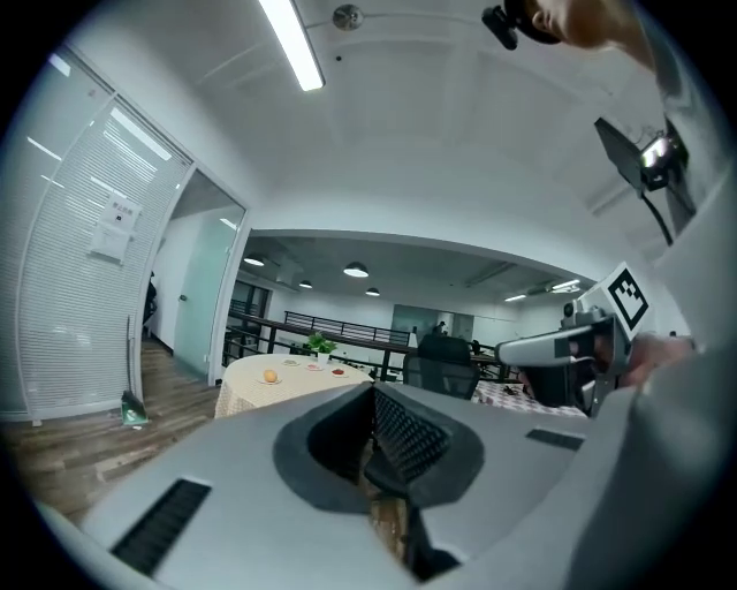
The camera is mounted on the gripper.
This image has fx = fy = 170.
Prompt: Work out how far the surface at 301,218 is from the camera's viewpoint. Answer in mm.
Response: 2013mm.

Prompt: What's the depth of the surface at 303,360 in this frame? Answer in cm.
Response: 142.7cm.

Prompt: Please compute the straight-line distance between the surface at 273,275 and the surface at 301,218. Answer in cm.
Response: 399.6cm.

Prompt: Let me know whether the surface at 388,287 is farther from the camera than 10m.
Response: No.

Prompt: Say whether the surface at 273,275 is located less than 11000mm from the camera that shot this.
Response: Yes.

